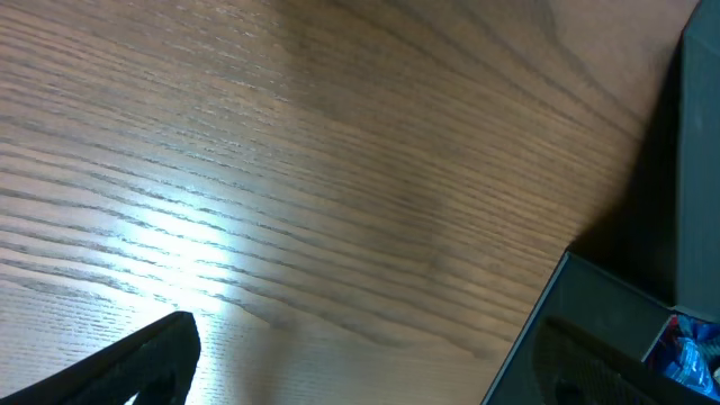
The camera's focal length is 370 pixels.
What's the distance to the surface at column 658, row 190 from the camera position in centimeters? 27.9 cm
So how far is the surface at column 531, row 332 from the surface at column 658, row 190 in centimeters? 14.7 cm
what depth is the surface at column 372, row 287 at
(in centimeters) 25.0 cm
closest to cam between the surface at column 209, row 34 and the surface at column 442, row 272? The surface at column 209, row 34
I want to know how far the surface at column 531, row 332 is from the camera. (in centimeters) 28.5 cm
